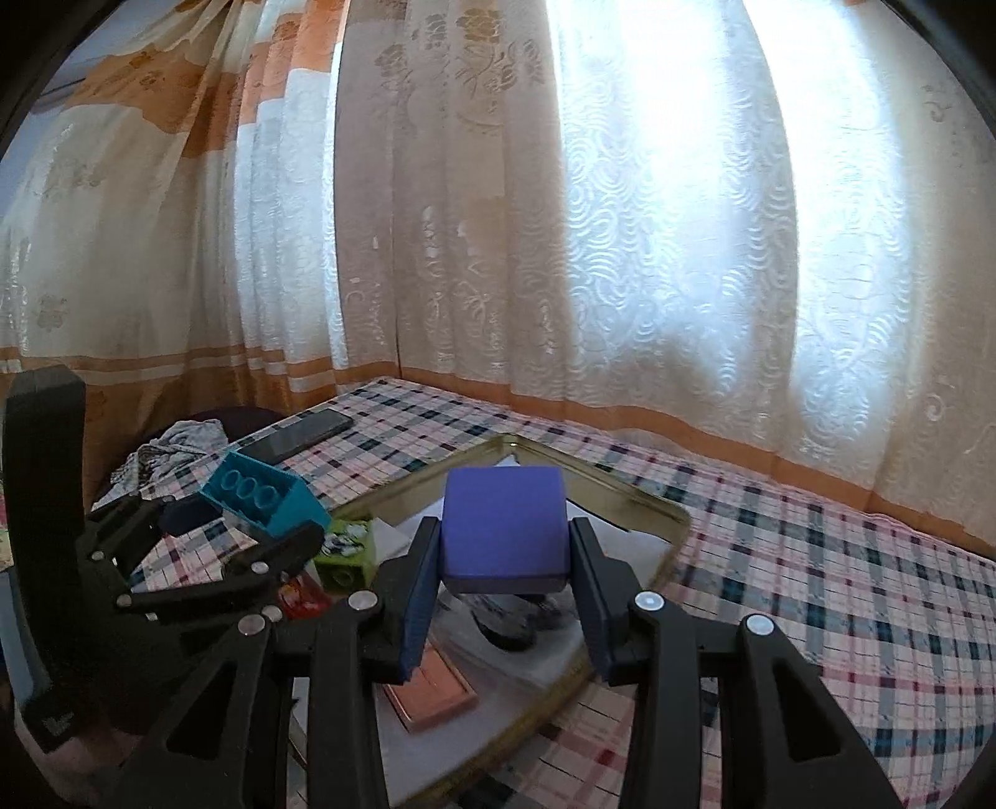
With respect to the purple block at 503,515, the plaid cloth at 755,560 is positioned to the right in the frame.
toward the purple block at 503,515, the camera-relative depth direction for the plaid cloth at 755,560: closer
